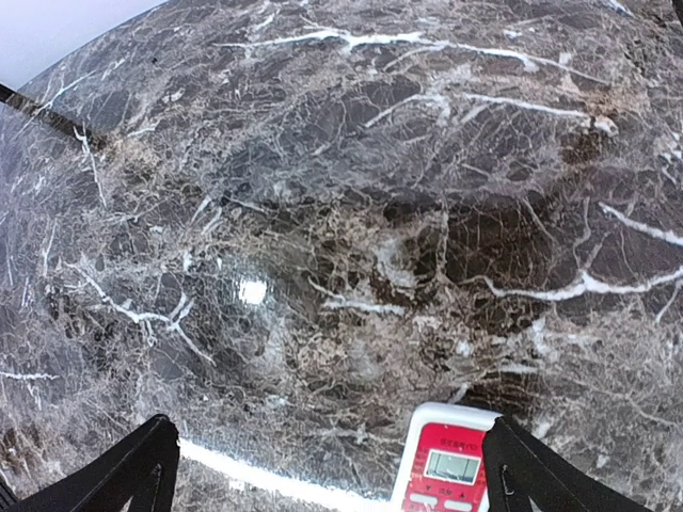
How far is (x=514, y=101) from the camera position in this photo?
7.82 inches

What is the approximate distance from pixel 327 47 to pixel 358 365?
0.231 metres

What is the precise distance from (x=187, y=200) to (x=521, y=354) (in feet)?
0.832

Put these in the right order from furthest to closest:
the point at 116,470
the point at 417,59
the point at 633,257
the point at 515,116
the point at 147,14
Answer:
the point at 147,14, the point at 417,59, the point at 515,116, the point at 633,257, the point at 116,470

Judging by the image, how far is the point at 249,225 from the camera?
0.244 m

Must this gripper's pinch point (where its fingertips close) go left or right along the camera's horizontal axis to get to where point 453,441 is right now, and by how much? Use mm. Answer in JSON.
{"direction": "right", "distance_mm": 61}

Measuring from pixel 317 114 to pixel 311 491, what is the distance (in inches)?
9.85

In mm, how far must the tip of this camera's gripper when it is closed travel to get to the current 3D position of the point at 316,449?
126

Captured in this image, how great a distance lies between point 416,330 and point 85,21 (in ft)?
2.075

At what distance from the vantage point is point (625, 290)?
15.9cm

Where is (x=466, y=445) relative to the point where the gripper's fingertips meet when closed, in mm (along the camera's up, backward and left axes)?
(-43, -67, -68)

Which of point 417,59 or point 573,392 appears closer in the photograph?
point 573,392

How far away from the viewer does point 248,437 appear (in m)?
0.217

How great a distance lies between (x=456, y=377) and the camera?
18.4 centimetres

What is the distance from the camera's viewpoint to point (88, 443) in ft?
0.882

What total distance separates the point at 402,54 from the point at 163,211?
22.0 centimetres

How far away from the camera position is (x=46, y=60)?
0.485m

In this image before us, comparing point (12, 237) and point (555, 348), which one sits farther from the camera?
point (12, 237)

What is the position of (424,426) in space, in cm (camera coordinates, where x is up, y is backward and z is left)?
(-8.7, -17.0, -4.8)

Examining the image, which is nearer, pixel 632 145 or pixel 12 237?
pixel 632 145

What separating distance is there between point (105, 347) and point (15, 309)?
0.228 metres

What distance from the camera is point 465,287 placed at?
19.2 cm

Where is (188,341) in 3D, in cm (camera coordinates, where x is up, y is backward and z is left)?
(-6.1, -24.5, 10.3)

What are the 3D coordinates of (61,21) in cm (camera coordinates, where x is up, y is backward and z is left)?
(38.1, -39.4, 43.8)

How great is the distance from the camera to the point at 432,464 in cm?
16.4

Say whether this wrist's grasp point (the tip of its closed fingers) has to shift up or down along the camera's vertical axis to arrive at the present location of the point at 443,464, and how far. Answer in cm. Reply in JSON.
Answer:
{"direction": "down", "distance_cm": 5.5}

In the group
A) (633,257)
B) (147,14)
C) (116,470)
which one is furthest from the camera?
(147,14)
